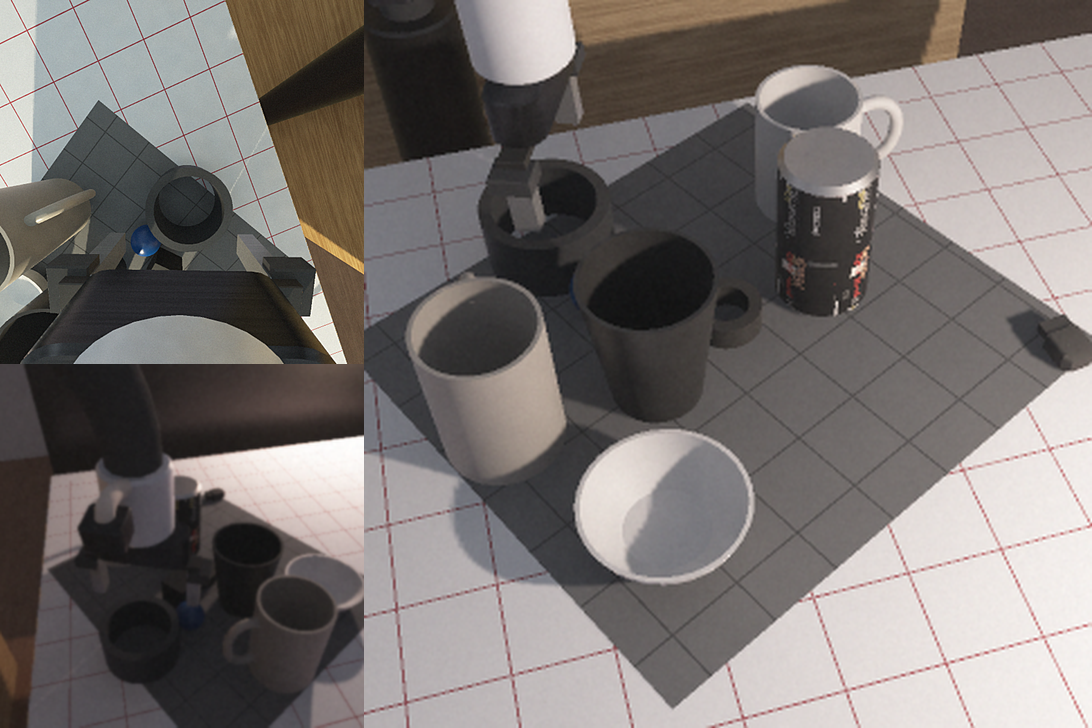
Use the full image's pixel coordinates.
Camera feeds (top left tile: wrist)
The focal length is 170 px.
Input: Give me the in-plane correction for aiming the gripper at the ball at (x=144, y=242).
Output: 4.3 centimetres to the left and 2.6 centimetres down.
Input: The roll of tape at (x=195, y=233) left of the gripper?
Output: No.
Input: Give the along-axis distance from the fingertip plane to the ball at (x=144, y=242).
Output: 5.0 centimetres.
